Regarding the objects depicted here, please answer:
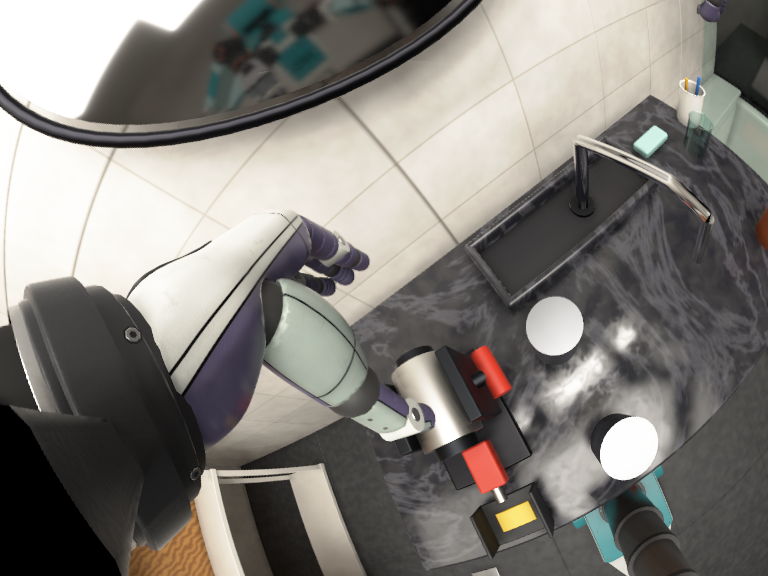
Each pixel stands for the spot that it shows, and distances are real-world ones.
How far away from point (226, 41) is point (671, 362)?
2.753ft

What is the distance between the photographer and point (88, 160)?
0.890ft

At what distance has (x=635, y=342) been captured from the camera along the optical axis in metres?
0.381

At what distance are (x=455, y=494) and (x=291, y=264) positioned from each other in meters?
0.577

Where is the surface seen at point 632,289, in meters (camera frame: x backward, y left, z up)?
(-0.412, -0.474, -0.003)

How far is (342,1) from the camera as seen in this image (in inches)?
9.43

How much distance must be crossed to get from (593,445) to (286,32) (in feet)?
2.429

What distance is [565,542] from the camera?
0.768 meters

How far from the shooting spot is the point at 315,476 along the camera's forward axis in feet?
5.168

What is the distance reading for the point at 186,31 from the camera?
0.636 feet

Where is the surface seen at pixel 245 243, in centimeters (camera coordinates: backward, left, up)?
(-8.2, 4.3, 1.4)

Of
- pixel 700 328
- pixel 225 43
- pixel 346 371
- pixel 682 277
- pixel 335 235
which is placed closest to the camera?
pixel 346 371

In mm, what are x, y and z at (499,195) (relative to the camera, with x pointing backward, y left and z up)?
(-715, -312, 250)

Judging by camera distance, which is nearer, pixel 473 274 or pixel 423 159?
pixel 423 159

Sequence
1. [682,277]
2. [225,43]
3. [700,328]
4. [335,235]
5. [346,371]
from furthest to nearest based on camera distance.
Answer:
[682,277]
[700,328]
[225,43]
[335,235]
[346,371]

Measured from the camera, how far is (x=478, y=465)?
0.416m

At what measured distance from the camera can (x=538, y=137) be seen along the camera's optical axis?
1.961 feet

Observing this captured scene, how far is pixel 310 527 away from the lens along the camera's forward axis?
143.4 centimetres

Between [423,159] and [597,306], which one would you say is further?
[423,159]

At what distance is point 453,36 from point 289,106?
1.052 feet

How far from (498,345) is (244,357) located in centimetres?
54.9

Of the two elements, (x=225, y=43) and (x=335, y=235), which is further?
(x=225, y=43)

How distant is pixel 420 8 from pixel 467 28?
0.145 meters
